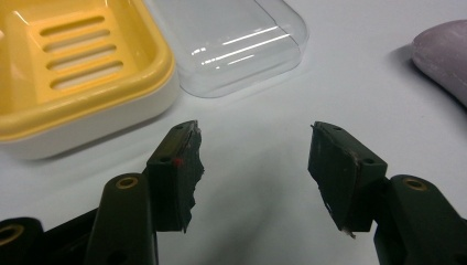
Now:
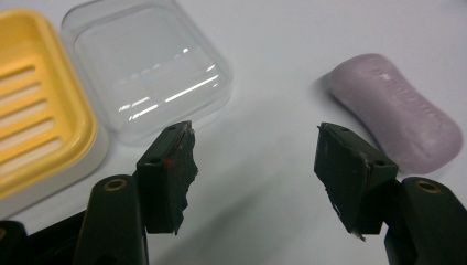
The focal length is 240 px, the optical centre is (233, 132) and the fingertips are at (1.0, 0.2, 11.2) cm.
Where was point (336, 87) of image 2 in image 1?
[423, 51]
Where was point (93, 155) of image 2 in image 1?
[162, 96]
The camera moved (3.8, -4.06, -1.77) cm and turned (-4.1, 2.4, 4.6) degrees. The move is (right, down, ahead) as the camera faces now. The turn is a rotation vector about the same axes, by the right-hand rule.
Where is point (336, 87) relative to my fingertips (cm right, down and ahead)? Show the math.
Same point in image 1: (423, 51)
Lens distortion: small
Corrected for the turn = (423, 51) rotated by (4.1, -2.4, -4.6) degrees = (405, 20)
Disparity in x = 405 - 336 = 69 px
Pixels from centre = 405 - 233 = 172 px
Depth = (focal length * move right - pixels from centre * move ahead) / disparity = (240 * 3.8 - 172 * (-1.77)) / 69 = (912 - (-304.44)) / 69 = 1216.44 / 69 = 17.6 cm
Right of the camera = (x - centre x) * depth / focal length = (336 - 233) * 17.6 / 240 = 7.6 cm
Down from the camera = (y - centre y) * depth / focal length = (87 - 132) * 17.6 / 240 = -3.3 cm
From the fingertips = (right, down, depth) - fingertips = (7.6, -3.3, 17.6) - (1.0, 0.2, 11.2) = (6.6, -3.5, 6.4) cm
Is that point where the fingertips would close? no
